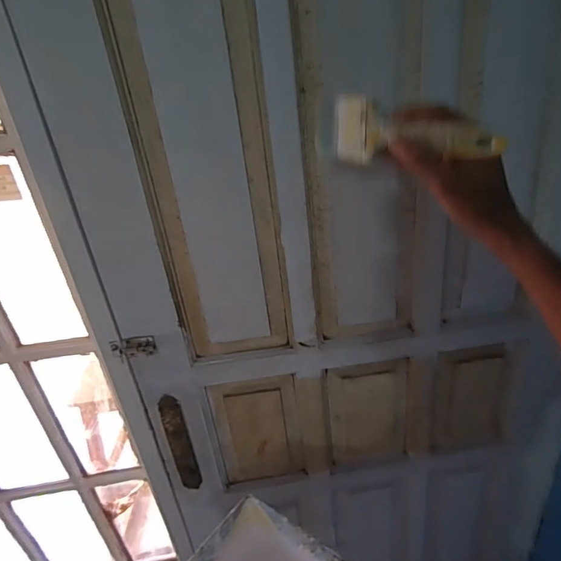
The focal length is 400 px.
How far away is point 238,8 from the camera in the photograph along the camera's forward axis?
1.538 ft

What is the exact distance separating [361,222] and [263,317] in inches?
9.28

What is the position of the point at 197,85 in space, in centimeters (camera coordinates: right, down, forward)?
(-10.7, -25.7, 51.7)

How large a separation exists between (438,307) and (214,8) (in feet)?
1.877

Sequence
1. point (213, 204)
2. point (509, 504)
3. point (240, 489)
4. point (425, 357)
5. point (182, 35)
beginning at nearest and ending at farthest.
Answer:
1. point (182, 35)
2. point (213, 204)
3. point (425, 357)
4. point (240, 489)
5. point (509, 504)

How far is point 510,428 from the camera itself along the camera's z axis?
869mm

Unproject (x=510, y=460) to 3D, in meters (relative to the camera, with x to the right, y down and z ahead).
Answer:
(0.541, 0.419, 0.932)

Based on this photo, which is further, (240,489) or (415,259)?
(240,489)

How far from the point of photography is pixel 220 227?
24.11 inches

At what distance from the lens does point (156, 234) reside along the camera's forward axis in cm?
61.4

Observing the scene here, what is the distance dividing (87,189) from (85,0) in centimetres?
23.0

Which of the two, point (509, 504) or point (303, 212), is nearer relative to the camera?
point (303, 212)

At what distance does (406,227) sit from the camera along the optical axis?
0.623 m

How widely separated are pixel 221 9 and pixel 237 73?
0.245ft

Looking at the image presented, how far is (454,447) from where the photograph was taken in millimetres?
902

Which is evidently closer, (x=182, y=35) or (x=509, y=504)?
(x=182, y=35)

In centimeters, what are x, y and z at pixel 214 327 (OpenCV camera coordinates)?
(-10.8, 7.6, 70.5)

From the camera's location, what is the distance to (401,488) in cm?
96.7

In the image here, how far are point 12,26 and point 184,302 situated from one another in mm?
422

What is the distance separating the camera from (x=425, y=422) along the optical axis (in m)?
0.853

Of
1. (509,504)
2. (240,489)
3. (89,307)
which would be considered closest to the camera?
(89,307)

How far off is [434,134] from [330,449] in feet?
2.417

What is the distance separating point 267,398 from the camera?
2.635 ft
